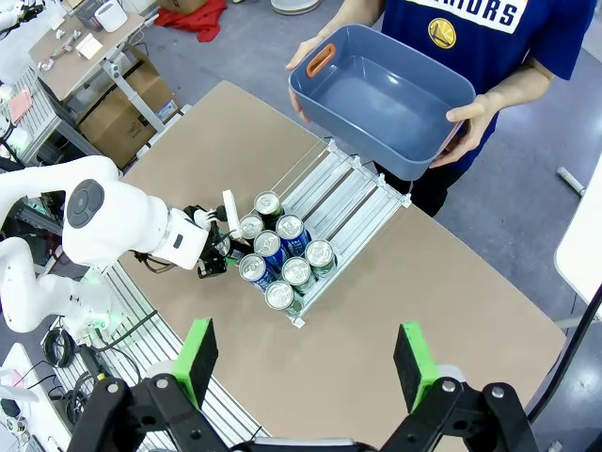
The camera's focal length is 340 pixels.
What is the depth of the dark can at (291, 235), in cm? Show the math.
Physical size ≈ 4.5 cm
Edges: (283, 241), (303, 228)
Size in the image = √((303 - 283)² + (241 - 228)²) = 24 px
Distance = focal length × physical size / size in the image = 340 × 4.5 / 24 = 63.8 cm
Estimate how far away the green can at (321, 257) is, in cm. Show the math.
Physical size ≈ 4.7 cm
Edges: (310, 264), (333, 252)
Size in the image = √((333 - 310)² + (264 - 252)²) = 26 px
Distance = focal length × physical size / size in the image = 340 × 4.7 / 26 = 61.5 cm
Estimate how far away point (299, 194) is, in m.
0.798
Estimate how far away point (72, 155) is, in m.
1.861
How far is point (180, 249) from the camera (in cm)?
47.5
